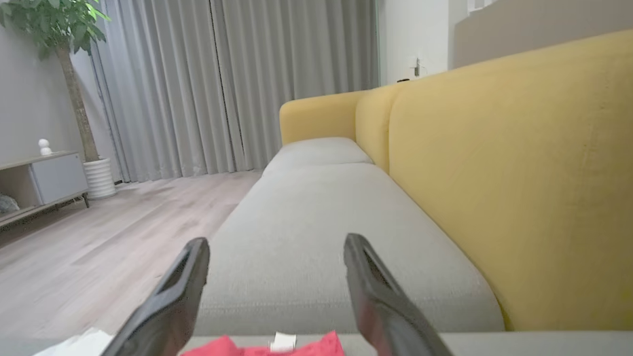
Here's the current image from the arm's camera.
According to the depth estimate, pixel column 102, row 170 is 288 cm from the camera.
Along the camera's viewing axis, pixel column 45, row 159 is 221 cm out.
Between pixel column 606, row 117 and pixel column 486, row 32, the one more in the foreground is pixel column 606, row 117.
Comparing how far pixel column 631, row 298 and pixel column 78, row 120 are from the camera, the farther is pixel column 78, row 120.
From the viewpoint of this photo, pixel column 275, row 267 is 58 cm away.
